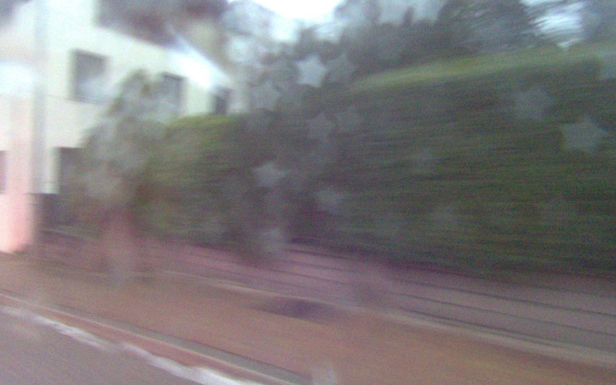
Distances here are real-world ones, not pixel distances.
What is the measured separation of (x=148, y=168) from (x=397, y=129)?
13.8ft

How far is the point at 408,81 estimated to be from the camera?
417 centimetres

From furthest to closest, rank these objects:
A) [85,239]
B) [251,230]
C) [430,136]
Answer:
[85,239]
[251,230]
[430,136]

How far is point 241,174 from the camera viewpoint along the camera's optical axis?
221 inches

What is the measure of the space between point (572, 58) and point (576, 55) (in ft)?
0.11

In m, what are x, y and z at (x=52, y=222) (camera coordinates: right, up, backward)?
(-5.40, -0.63, -8.86)

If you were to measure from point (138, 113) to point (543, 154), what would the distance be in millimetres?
6068

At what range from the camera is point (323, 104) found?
15.8 ft

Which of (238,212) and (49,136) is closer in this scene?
(238,212)

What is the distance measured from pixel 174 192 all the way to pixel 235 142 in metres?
1.33

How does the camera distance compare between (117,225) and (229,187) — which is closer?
(229,187)

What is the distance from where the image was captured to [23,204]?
9812 mm

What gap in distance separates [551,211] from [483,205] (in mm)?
513

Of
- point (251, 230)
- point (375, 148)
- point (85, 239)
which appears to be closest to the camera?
point (375, 148)

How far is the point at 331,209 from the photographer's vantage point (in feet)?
15.4

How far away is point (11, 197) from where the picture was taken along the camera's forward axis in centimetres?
972

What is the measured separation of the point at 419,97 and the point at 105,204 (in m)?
5.00

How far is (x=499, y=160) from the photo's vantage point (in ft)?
11.8

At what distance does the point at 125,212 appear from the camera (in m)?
6.69

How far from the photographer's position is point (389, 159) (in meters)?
4.23

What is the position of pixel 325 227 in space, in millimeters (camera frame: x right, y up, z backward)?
(197, -386, -4757)

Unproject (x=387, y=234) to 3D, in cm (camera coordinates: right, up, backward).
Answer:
(78, -40, -418)

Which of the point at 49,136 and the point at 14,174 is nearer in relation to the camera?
the point at 14,174
